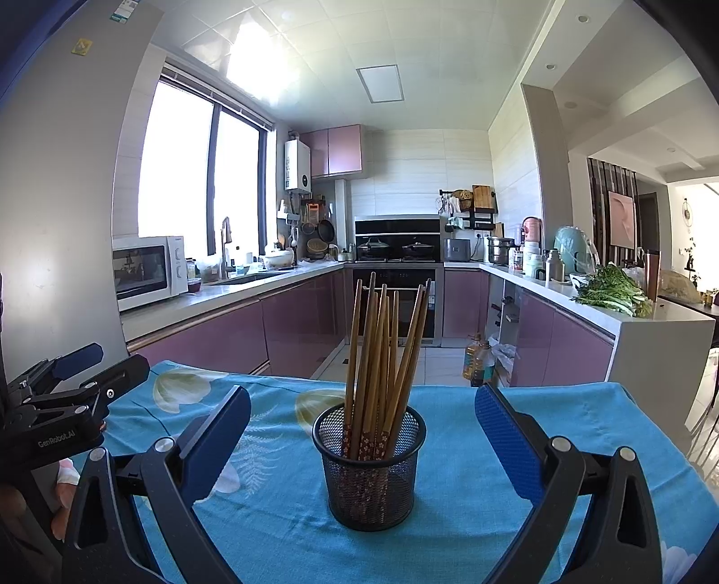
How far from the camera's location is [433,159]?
102.12 inches

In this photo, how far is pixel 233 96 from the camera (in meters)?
1.478

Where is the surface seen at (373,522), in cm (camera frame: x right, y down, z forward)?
(1.0, 17.9, 18.3)

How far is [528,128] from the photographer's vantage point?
1351 millimetres

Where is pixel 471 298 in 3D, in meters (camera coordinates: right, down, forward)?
(0.977, -0.105, 2.316)

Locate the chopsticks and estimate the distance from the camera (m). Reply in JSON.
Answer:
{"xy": [382, 355], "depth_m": 0.244}

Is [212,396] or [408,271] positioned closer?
[212,396]

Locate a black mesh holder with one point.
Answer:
(370,467)

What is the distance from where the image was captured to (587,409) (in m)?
0.288

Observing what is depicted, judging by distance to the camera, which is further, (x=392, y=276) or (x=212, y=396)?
(x=392, y=276)

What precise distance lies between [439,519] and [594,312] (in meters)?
0.698

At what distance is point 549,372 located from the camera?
863mm

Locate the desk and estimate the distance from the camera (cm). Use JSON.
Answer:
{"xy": [562, 418], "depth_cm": 29.0}

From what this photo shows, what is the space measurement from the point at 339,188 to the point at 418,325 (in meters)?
2.921

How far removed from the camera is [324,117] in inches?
86.54

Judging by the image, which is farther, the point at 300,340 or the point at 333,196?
the point at 333,196

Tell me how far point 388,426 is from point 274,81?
7.553ft

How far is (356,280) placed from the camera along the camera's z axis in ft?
8.250

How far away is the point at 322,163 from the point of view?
2.584 meters

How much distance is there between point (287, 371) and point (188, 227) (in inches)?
44.51
